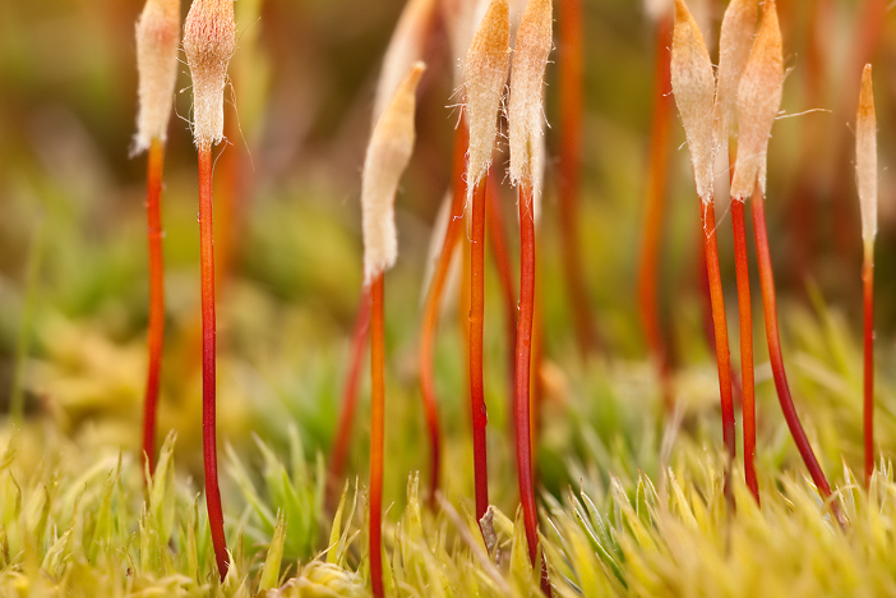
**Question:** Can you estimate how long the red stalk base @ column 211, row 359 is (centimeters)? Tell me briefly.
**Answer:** Best guess, 1.5 cm.

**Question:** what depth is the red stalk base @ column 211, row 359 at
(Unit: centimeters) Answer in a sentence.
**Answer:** It's 4.6 cm away.

